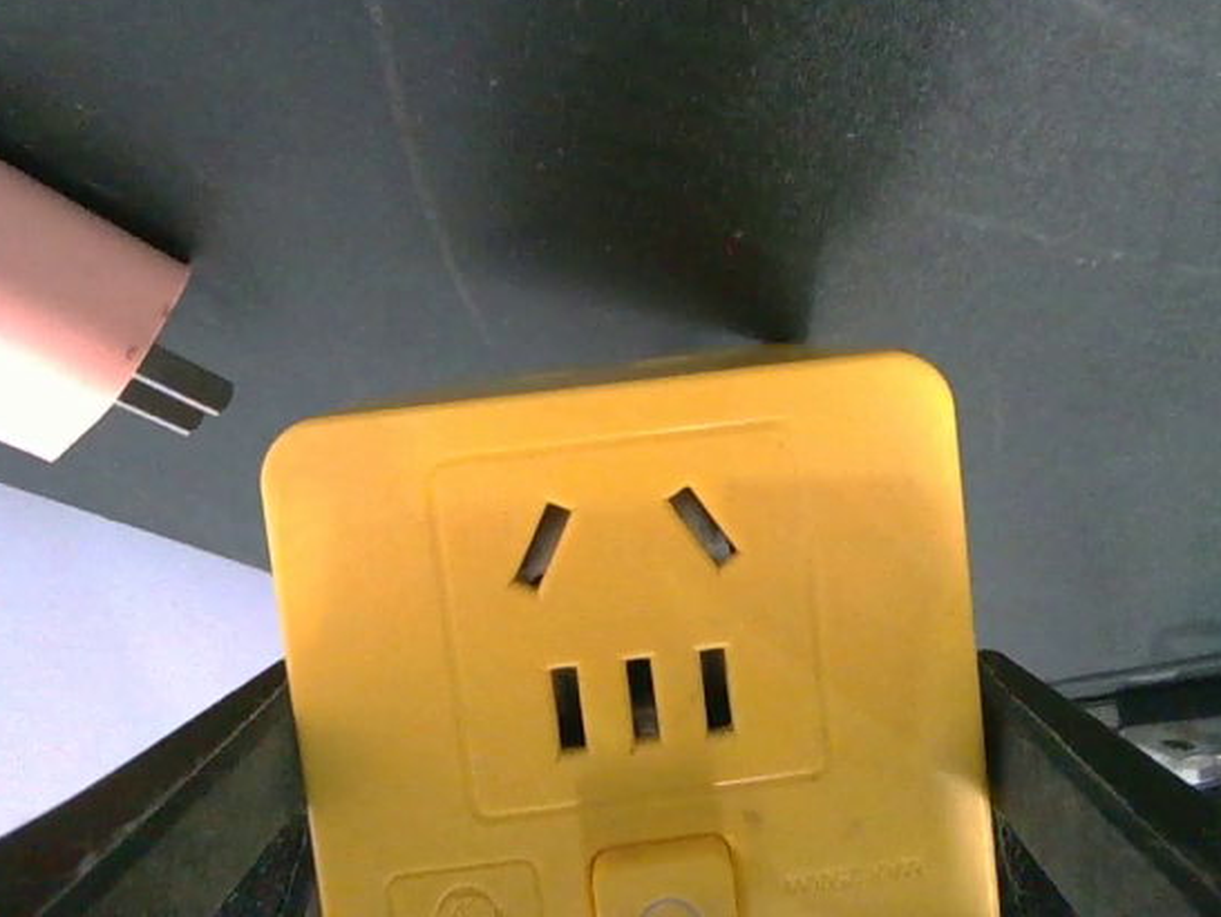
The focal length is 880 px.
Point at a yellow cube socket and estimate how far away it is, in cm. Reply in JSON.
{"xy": [629, 636], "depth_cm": 7.0}
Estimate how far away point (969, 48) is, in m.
0.087
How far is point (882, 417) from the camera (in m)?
0.070
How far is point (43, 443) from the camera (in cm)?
13.4
